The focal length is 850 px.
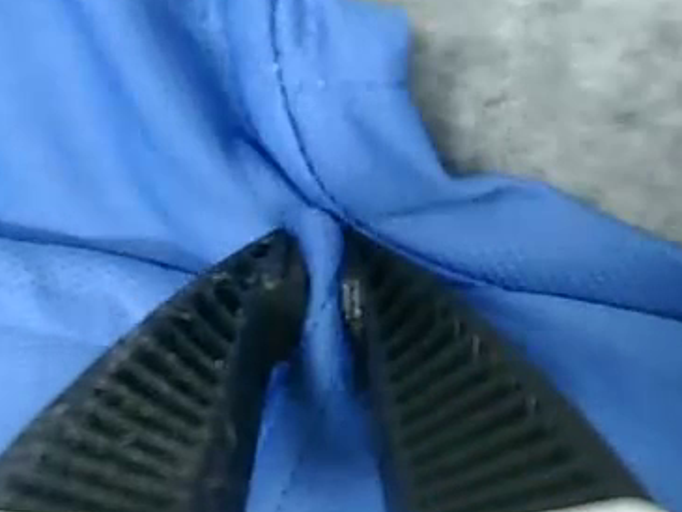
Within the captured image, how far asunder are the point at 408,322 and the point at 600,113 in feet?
0.129

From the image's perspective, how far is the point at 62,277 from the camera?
0.127 meters

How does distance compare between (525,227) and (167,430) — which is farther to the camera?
(525,227)

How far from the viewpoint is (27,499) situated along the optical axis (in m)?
0.089

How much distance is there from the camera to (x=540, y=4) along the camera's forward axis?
0.109m

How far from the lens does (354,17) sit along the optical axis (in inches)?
4.24

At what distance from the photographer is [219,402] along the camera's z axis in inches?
3.98

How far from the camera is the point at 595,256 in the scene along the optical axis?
0.396 feet

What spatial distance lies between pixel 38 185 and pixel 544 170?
7.3 cm

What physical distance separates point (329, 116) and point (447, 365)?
0.117ft

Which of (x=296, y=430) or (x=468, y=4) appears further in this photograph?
(x=296, y=430)

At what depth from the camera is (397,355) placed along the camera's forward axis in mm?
109

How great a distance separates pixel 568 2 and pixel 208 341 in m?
0.064

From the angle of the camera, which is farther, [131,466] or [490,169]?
[490,169]

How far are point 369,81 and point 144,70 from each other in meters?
0.030

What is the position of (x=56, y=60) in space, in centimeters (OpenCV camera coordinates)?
(-3.8, -2.6, 11.3)

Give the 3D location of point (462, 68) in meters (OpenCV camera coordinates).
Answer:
(0.017, -0.026, 0.114)

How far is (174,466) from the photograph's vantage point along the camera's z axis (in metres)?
0.092

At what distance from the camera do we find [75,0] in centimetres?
10.8

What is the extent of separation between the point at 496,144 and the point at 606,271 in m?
0.024

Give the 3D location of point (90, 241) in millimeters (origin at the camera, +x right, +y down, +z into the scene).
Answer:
(-37, -2, 126)
